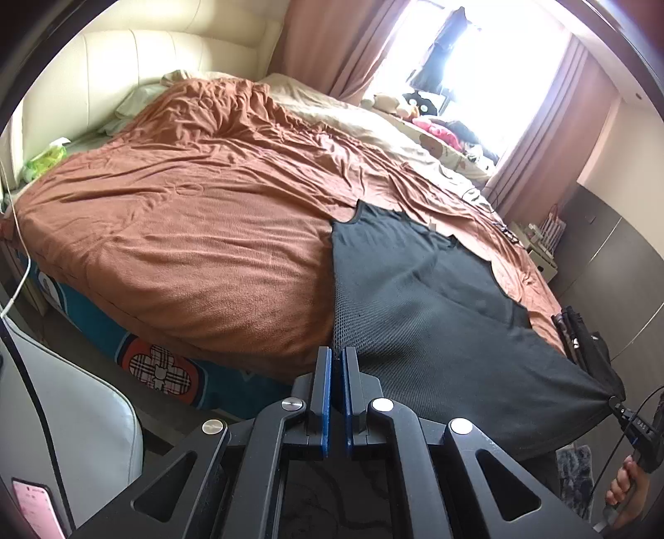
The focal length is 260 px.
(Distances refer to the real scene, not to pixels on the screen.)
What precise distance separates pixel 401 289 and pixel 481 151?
6.379ft

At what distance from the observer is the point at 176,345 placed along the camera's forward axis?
0.257m

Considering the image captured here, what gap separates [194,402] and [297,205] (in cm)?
40.3

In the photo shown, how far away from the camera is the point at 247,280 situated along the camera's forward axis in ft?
0.950

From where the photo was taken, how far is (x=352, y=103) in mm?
1355

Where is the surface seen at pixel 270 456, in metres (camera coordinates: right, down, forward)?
(-0.016, 0.043, 0.054)

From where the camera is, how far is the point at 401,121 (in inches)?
58.22

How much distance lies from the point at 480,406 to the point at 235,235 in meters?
0.390

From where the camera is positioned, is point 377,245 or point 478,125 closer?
point 377,245

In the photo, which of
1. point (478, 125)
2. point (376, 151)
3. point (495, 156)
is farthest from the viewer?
point (478, 125)

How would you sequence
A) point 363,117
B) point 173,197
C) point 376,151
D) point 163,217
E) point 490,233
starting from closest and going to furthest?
point 163,217 < point 173,197 < point 490,233 < point 376,151 < point 363,117

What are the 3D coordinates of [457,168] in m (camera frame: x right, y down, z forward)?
(0.913, -0.886, 1.575)

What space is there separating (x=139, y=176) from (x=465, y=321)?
25.32 inches

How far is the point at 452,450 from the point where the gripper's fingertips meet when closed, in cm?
8.2

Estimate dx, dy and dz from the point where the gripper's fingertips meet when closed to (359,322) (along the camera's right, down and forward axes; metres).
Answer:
(0.026, -0.001, 0.124)

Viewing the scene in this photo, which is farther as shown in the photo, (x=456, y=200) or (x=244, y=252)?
(x=456, y=200)

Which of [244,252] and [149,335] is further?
[244,252]

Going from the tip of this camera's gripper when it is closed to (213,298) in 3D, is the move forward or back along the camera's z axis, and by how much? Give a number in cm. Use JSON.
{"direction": "forward", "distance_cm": 12.4}

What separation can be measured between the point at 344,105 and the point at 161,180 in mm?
1247

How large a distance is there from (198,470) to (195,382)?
1.179 ft

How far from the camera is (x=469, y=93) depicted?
1720mm

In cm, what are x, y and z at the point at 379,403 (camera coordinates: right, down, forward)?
(1.5, 3.8, 7.8)

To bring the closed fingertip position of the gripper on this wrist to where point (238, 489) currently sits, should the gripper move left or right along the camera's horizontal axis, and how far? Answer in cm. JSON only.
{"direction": "left", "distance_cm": 2.1}

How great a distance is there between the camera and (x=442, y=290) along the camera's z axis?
1.295 feet

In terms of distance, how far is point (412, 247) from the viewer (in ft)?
1.539

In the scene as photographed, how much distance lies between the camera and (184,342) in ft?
0.825

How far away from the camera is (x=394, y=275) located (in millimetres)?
355
